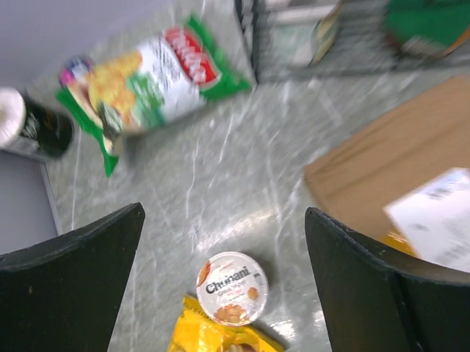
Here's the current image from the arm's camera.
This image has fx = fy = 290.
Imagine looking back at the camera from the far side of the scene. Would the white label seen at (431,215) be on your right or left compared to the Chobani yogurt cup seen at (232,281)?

left

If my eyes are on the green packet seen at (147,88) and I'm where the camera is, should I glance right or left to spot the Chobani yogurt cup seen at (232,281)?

right

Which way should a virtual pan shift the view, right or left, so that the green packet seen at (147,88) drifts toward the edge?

right

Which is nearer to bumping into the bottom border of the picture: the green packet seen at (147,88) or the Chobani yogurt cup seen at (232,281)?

the Chobani yogurt cup

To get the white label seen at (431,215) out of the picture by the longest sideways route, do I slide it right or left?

left

